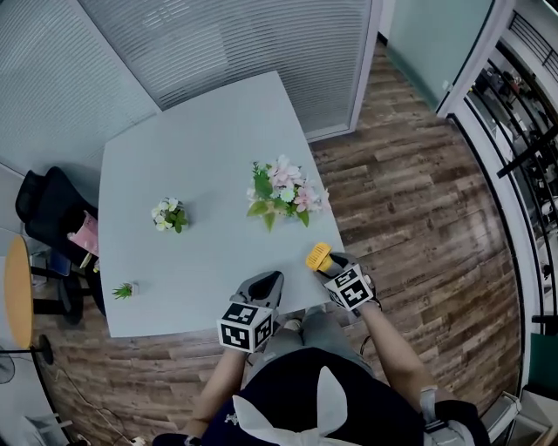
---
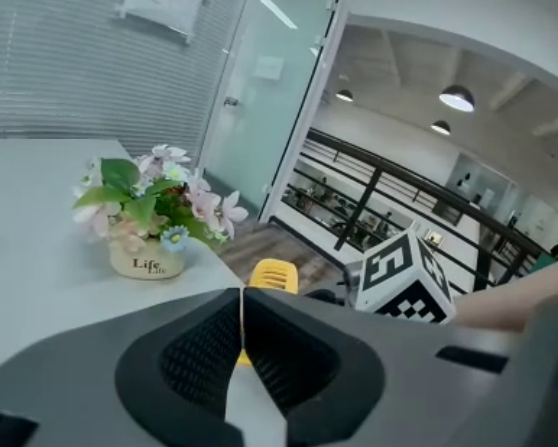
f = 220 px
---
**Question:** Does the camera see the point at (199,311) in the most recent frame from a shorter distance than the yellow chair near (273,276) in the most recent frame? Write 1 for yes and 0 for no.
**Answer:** 1

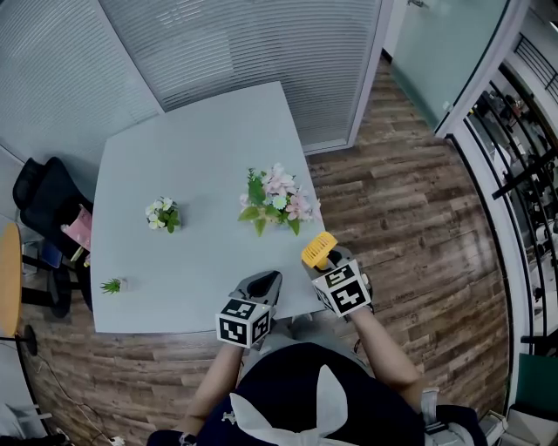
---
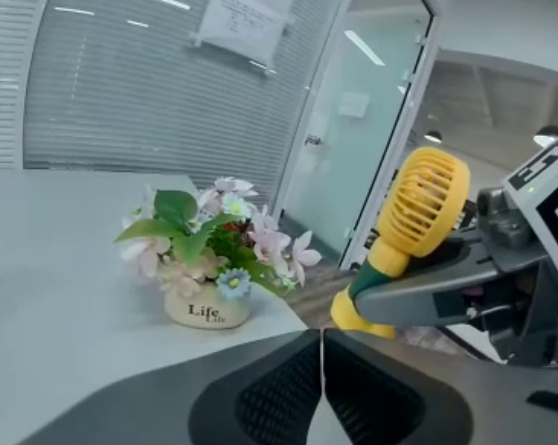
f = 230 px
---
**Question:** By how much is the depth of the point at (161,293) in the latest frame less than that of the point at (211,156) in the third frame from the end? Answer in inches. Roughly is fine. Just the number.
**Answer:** 75

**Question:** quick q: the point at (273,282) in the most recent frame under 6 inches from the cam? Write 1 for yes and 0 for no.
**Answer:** 0

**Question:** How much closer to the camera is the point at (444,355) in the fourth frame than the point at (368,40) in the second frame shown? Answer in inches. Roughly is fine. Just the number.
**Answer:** 122

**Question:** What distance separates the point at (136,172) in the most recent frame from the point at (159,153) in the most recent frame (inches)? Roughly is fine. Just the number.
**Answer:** 4

